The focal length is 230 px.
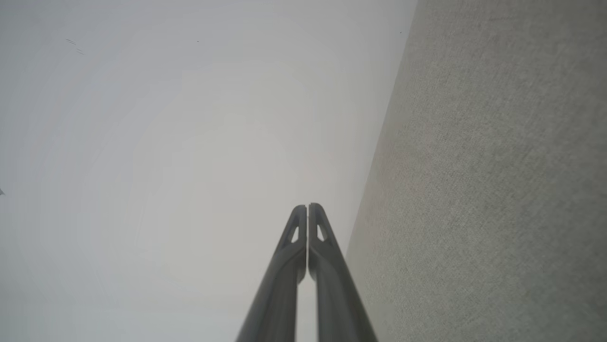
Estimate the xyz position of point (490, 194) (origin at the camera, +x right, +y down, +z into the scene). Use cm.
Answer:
(13.0, 1.6, 15.7)

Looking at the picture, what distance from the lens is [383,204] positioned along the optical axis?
35.1 cm

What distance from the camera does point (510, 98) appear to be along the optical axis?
0.147 meters

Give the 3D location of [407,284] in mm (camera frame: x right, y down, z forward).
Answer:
(117, 127, 257)

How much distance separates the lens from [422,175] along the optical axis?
24.5cm

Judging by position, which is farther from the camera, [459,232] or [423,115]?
[423,115]

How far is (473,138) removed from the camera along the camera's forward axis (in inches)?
6.95

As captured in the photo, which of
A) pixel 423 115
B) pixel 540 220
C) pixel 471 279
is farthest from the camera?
pixel 423 115

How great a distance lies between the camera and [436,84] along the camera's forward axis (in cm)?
23.5

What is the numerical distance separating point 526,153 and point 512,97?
0.039 meters

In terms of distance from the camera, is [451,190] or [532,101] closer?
[532,101]

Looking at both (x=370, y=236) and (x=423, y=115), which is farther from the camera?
(x=370, y=236)

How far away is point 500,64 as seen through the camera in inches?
6.14

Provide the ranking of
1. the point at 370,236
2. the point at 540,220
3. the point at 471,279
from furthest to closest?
the point at 370,236
the point at 471,279
the point at 540,220

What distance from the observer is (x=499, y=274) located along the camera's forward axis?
0.481 ft

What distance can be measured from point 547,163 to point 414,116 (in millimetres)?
167

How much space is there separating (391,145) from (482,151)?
0.584 ft

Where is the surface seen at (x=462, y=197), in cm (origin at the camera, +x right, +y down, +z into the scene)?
(12.8, 2.1, 18.3)

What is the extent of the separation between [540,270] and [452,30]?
213 mm

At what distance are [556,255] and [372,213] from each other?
284 mm

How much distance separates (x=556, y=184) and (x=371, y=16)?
1.525ft

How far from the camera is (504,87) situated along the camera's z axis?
152 mm

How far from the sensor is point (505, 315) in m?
0.141
